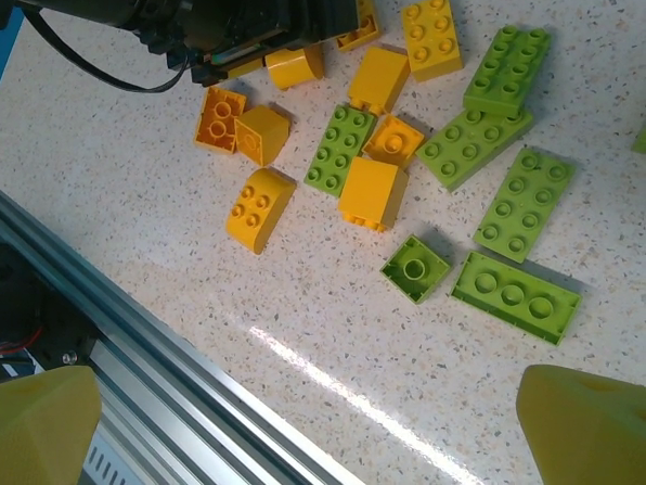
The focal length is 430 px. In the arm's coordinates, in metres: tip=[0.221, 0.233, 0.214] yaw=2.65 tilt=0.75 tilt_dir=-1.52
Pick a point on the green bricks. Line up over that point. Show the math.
Green bricks: pixel (515, 295)
Going straight down, the gripper lands at: (442, 327)
Offset right in the picture ≈ 0.044 m
Offset up in the picture ≈ 0.019 m
Picture right, in the arm's axes = (cos(yaw), sin(yaw)) = (cos(2.65), sin(2.65)) = (-0.882, 0.472)
Picture up, in the arm's axes = (-sin(yaw), cos(yaw)) = (-0.472, -0.882)
Move = offset right × picture right + offset up × picture up = 0.044 × (-0.882, 0.472) + 0.019 × (-0.472, -0.882) = (-0.048, 0.004) m
New position = tip + move = (0.221, 0.233) + (-0.048, 0.004) = (0.173, 0.237) m
Length of the move = √((-0.048)² + 0.004²) = 0.048 m
Already lined up (within 0.02 m)? 0.048 ≥ 0.02, so no
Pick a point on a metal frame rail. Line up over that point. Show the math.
Metal frame rail: pixel (115, 333)
Going straight down, the gripper lands at: (442, 327)
Offset right in the picture ≈ -0.301 m
Offset up in the picture ≈ -0.012 m
Picture right, in the arm's axes = (cos(yaw), sin(yaw)) = (cos(2.65), sin(2.65)) = (-0.882, 0.472)
Picture up, in the arm's axes = (-sin(yaw), cos(yaw)) = (-0.472, -0.882)
Move = offset right × picture right + offset up × picture up = -0.301 × (-0.882, 0.472) + (-0.012) × (-0.472, -0.882) = (0.271, -0.131) m
New position = tip + move = (0.221, 0.233) + (0.271, -0.131) = (0.492, 0.102) m
Length of the move = √(0.271² + (-0.131)²) = 0.301 m
Already lined up (within 0.02 m)? 0.301 ≥ 0.02, so no
